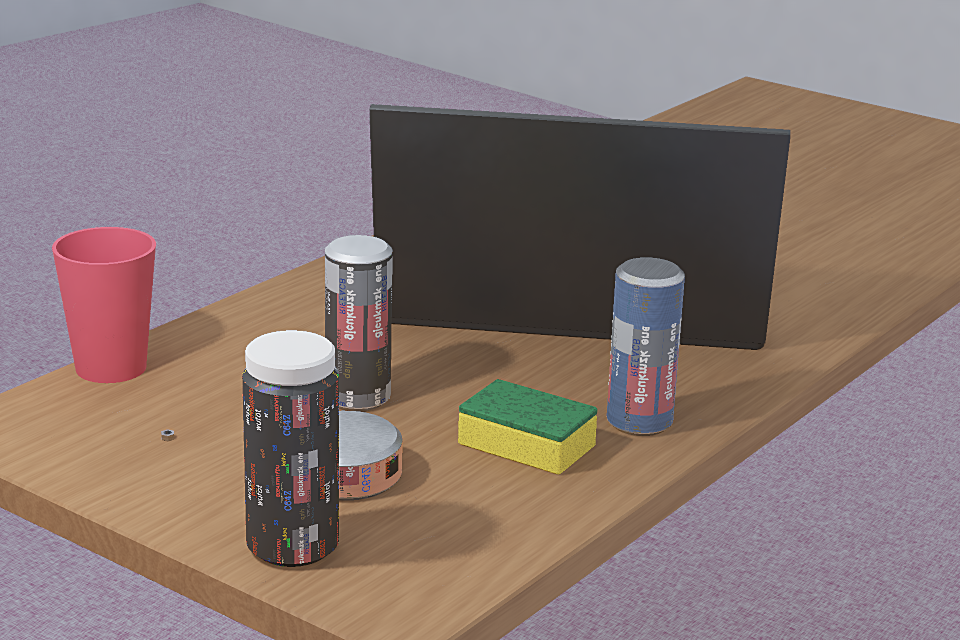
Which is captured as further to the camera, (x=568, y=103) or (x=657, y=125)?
(x=568, y=103)

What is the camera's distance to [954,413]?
3.009 metres

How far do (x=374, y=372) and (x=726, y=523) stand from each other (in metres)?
1.281

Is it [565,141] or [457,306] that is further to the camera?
[457,306]

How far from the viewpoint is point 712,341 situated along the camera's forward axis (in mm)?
1627

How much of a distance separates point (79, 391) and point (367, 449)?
0.289 metres

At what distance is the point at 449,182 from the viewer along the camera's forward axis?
1.559 metres

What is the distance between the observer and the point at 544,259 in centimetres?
159.5

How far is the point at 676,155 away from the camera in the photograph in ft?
4.985

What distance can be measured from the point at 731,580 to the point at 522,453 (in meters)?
1.173

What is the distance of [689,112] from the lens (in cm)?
225.8

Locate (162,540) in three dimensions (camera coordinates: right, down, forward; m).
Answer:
(-0.222, 0.154, 1.304)

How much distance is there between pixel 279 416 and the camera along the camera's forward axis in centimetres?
122.4

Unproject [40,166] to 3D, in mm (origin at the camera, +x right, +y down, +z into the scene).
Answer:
(-935, -326, 3963)

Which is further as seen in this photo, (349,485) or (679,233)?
(679,233)

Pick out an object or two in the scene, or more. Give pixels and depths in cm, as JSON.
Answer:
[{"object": "jar", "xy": [291, 448], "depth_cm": 123.4}, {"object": "laptop", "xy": [573, 217], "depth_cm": 156.6}]

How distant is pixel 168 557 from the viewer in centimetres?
128.8

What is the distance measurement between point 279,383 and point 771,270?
52.7 cm
